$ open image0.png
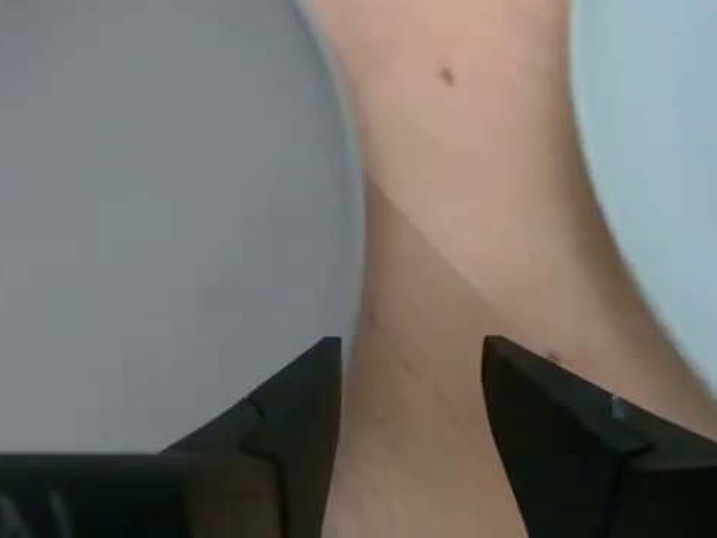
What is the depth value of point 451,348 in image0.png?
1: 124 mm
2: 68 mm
1
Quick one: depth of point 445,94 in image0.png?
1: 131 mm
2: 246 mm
1
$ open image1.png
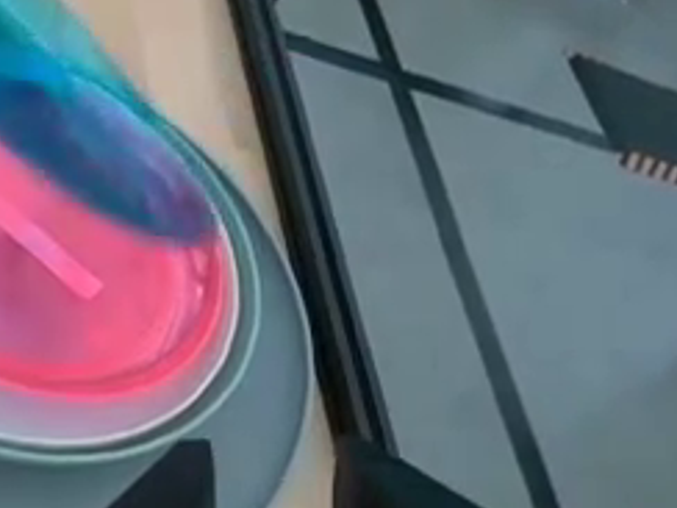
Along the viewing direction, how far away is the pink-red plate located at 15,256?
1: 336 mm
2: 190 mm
1
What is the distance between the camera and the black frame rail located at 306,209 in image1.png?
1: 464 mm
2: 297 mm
1
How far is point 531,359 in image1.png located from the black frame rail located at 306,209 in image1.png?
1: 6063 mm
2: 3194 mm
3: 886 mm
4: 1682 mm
4
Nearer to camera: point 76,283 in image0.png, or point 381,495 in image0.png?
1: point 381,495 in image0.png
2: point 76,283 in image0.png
1
